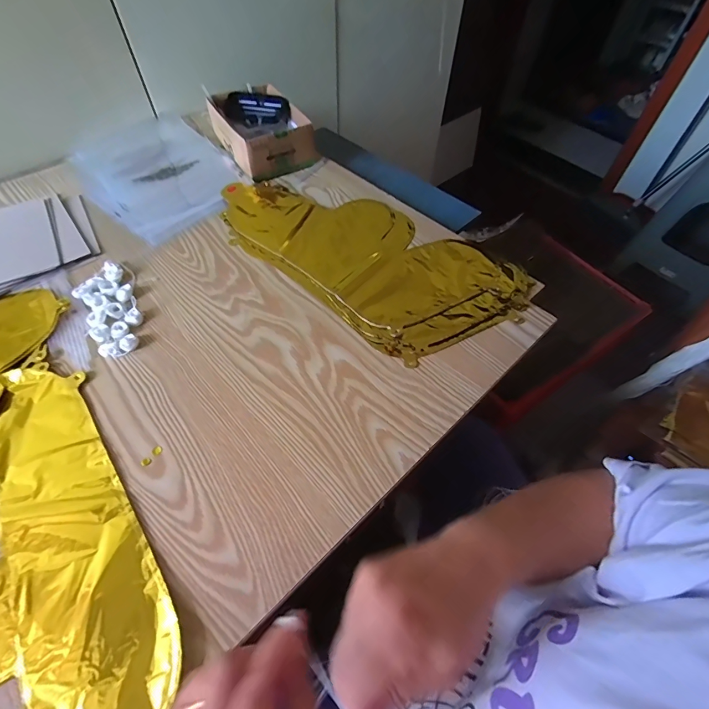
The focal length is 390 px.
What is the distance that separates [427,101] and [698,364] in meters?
1.177

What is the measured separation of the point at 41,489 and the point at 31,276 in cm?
31.4

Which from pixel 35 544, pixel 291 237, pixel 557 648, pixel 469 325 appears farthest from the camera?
pixel 291 237

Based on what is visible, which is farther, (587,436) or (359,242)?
(587,436)

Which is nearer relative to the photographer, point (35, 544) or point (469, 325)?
point (35, 544)

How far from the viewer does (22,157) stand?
0.676 metres

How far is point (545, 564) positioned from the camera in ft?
0.965

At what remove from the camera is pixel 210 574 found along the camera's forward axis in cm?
32.8

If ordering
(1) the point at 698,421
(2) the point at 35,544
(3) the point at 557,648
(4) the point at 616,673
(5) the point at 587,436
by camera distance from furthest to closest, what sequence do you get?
(5) the point at 587,436 > (1) the point at 698,421 > (2) the point at 35,544 > (3) the point at 557,648 > (4) the point at 616,673

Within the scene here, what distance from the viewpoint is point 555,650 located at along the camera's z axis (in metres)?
0.240

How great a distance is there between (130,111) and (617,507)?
0.978 meters

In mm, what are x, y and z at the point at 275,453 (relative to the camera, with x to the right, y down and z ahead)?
(-80, 100, 389)

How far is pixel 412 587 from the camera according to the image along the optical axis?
0.221 m

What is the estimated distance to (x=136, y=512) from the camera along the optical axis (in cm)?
35.5

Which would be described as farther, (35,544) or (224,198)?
(224,198)

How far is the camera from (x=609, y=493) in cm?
31.6

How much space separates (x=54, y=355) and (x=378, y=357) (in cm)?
38.1

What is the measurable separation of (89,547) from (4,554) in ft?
0.249

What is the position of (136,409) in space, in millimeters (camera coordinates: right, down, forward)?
(-235, 59, 415)

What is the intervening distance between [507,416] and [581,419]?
0.263m

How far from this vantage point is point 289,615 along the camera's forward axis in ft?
0.838

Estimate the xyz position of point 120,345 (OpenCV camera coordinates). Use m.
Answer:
(-0.275, -0.011, 0.453)

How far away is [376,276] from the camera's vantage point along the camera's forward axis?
53.6 centimetres
